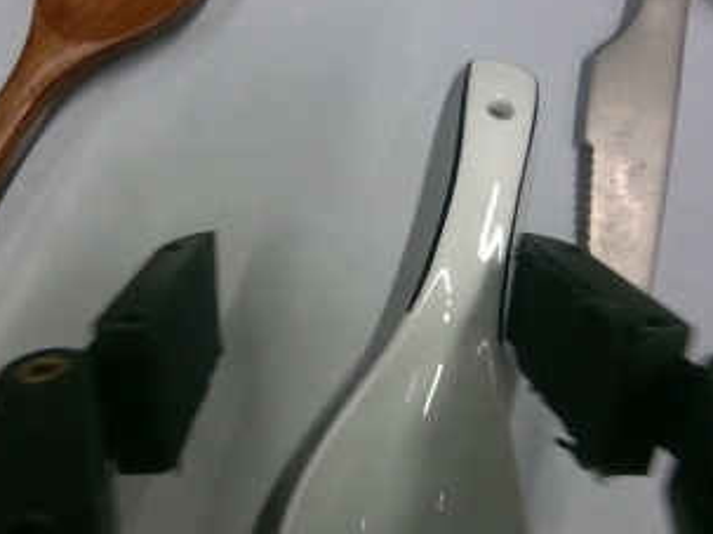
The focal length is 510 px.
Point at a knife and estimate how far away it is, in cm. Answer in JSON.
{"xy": [631, 76], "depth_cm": 12.2}
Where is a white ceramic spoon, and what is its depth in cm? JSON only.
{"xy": [410, 471], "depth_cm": 9.3}
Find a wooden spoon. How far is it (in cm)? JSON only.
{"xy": [104, 8], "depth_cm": 12.0}
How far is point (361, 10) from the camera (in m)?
0.131
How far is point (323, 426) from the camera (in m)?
0.104
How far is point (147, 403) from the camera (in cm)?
6.8
